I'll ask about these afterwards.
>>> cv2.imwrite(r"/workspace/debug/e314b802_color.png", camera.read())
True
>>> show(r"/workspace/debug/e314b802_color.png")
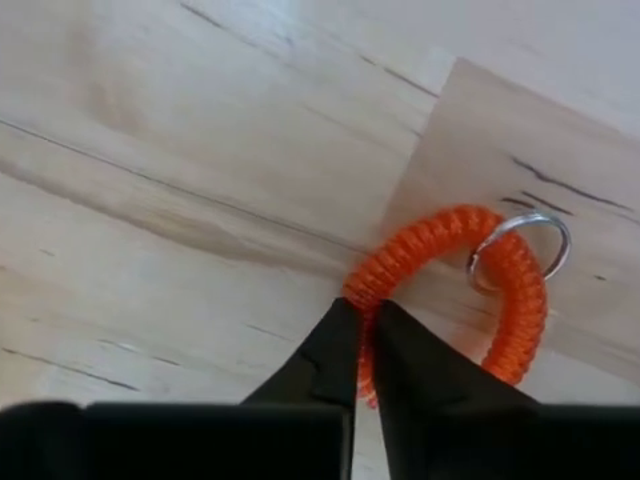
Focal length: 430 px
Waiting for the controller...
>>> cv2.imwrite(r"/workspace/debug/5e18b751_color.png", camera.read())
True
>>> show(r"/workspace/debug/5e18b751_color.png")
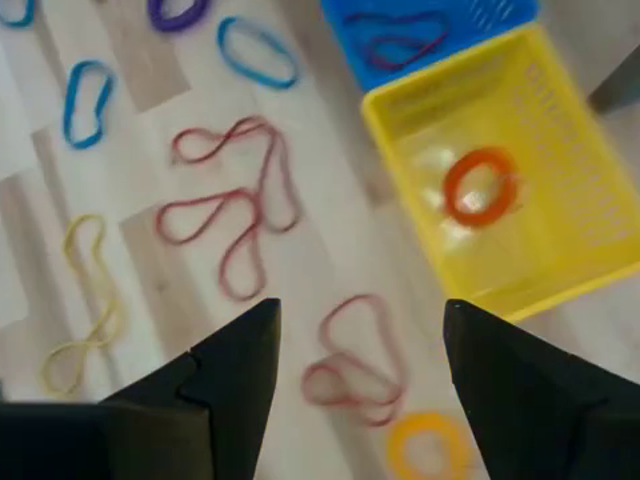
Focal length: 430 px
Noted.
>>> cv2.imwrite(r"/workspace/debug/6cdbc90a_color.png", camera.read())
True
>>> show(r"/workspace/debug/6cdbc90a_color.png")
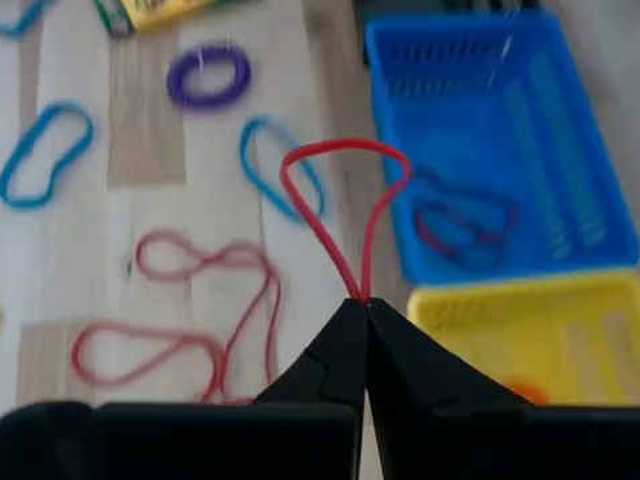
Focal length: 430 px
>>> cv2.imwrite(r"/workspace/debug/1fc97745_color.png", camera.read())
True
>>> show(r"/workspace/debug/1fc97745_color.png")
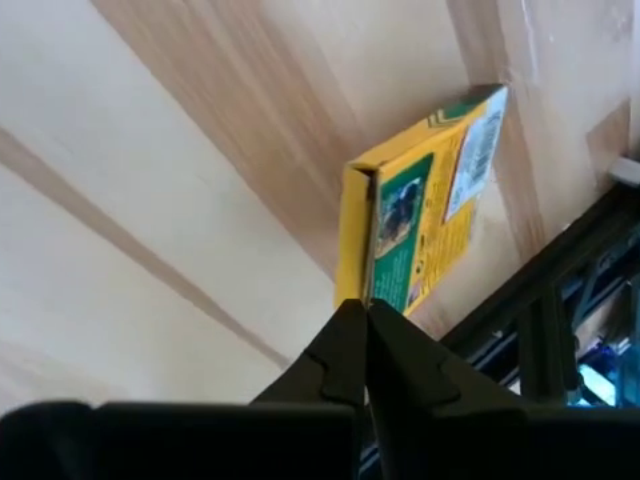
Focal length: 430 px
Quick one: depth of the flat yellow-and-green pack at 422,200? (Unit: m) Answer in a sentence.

The flat yellow-and-green pack at 422,200 has a depth from the camera of 0.133 m.

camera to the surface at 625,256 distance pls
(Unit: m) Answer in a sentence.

The surface at 625,256 is at a depth of 0.262 m.

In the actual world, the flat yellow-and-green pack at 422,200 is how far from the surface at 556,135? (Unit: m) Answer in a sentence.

As the crow flies, the flat yellow-and-green pack at 422,200 to the surface at 556,135 is 0.118 m.

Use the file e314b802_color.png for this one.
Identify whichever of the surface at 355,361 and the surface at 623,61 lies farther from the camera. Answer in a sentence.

Ranking the surface at 355,361 and the surface at 623,61 by depth, the farther comes out as the surface at 623,61.

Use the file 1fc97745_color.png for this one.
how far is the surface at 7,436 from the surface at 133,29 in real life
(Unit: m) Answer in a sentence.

A straight line from the surface at 133,29 to the surface at 7,436 would be 0.103 m long.

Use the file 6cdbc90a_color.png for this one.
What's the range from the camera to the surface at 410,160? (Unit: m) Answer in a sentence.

The depth of the surface at 410,160 is 0.276 m.

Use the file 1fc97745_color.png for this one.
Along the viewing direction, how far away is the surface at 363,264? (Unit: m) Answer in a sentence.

The image puts the surface at 363,264 at a depth of 0.116 m.

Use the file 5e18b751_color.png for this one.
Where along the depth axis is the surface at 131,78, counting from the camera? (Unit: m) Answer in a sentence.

Measured from the camera, the surface at 131,78 is 0.343 m away.

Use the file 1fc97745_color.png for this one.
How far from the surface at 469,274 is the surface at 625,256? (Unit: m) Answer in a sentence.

The distance separating the surface at 625,256 and the surface at 469,274 is roughly 0.109 m.

